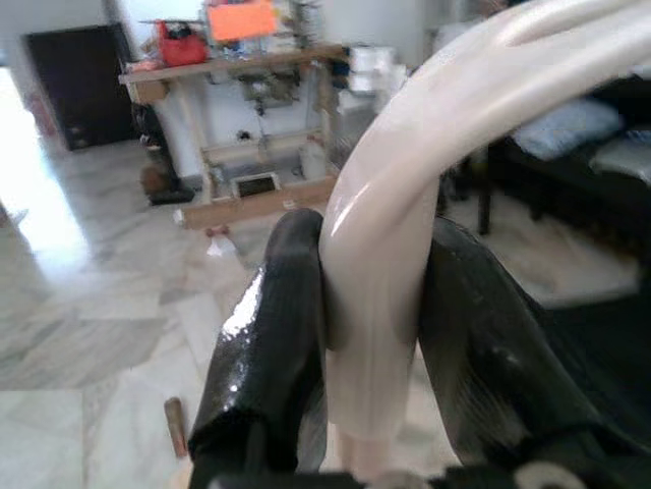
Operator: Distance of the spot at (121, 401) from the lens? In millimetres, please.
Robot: 1069 millimeters
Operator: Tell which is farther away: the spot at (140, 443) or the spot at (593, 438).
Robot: the spot at (140, 443)
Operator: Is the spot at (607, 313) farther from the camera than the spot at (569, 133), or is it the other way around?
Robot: the spot at (569, 133)
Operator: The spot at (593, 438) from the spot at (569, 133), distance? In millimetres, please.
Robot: 1241 millimeters
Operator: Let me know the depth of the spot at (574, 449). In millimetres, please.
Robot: 79 millimeters
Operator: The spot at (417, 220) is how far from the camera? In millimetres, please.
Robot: 67 millimeters
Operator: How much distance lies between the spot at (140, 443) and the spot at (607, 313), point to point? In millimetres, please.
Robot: 1073 millimeters
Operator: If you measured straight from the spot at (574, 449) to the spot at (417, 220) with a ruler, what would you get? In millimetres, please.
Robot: 56 millimeters
